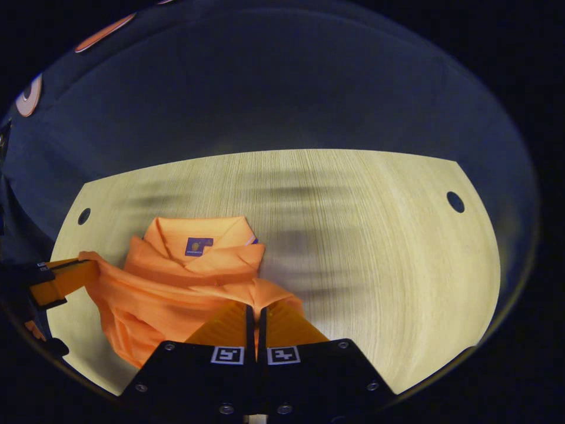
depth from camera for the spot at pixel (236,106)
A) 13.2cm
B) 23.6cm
B)

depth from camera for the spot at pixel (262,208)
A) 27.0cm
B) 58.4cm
A)

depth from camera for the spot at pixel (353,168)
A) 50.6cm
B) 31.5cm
B)

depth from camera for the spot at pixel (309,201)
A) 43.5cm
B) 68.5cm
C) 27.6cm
C)

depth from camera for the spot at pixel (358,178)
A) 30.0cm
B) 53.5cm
A)

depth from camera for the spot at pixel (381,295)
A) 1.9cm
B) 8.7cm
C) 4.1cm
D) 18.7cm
D)

